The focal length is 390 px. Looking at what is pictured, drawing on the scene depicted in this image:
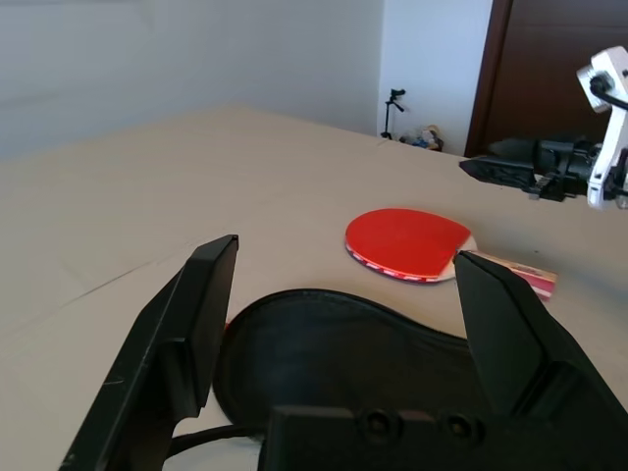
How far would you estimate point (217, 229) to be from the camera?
52.6 cm

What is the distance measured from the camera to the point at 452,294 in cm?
41.0
